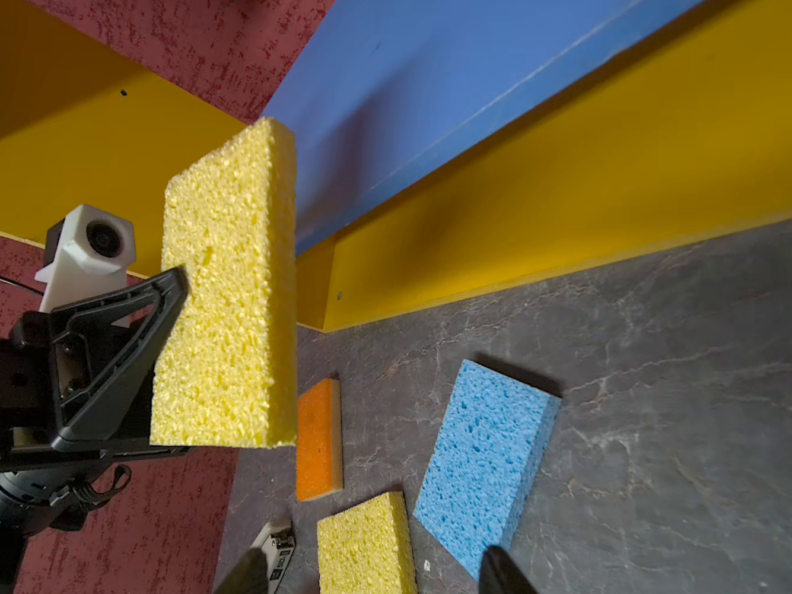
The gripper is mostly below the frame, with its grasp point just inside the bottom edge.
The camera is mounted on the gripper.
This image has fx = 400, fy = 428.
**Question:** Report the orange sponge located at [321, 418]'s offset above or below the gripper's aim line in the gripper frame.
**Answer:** 7.0 inches down.

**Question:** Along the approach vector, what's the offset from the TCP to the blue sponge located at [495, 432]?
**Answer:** About 6.0 inches.

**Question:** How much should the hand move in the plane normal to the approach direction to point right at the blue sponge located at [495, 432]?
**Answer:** 3.3 inches right / 3.2 inches down.

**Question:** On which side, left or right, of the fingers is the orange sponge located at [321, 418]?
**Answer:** Left.

